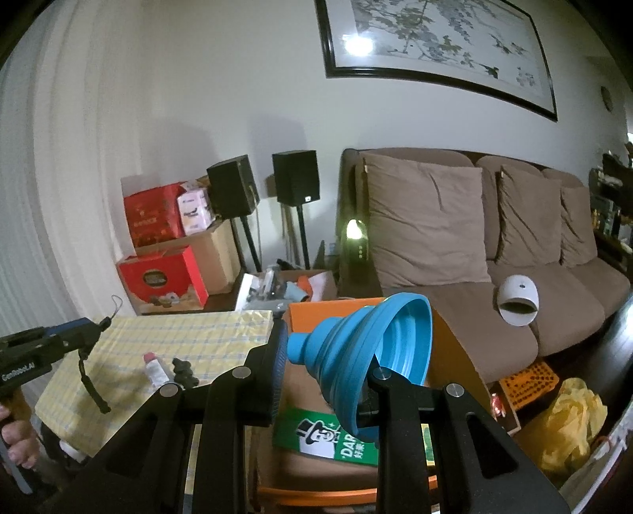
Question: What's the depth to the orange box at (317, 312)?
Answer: 39.6 cm

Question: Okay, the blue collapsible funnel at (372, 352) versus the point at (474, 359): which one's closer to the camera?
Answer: The blue collapsible funnel at (372, 352)

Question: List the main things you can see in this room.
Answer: Sofa, cushions, speakers, boxes, framed picture, checked tablecloth, blue funnel, yellow plastic bag, curtain, gripper

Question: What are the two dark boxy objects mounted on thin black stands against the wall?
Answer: Speakers

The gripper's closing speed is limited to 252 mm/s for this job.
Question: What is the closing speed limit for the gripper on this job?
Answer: 252 mm/s

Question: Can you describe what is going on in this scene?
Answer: A gripper is holding a ribbed blue item above an open box in a living room. A table with a checked cover stands to the left, and a brown sofa with cushions is on the right. Speakers, red boxes and a framed picture are along the wall behind.

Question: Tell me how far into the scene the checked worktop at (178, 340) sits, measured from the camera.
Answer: 44.7 cm

